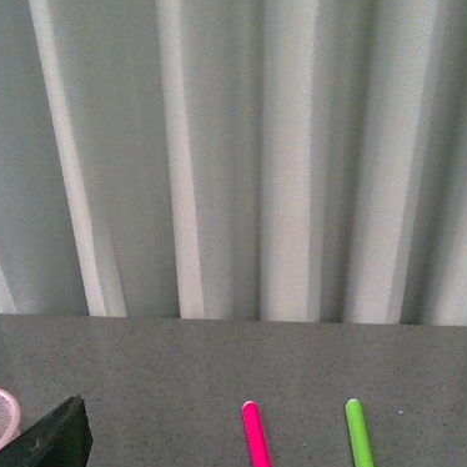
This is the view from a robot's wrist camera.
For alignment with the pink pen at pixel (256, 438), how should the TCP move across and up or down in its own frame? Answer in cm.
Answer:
right by 0.2 / down by 26.2
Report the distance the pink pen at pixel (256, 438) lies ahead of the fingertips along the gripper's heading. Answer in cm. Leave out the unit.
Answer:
25.1
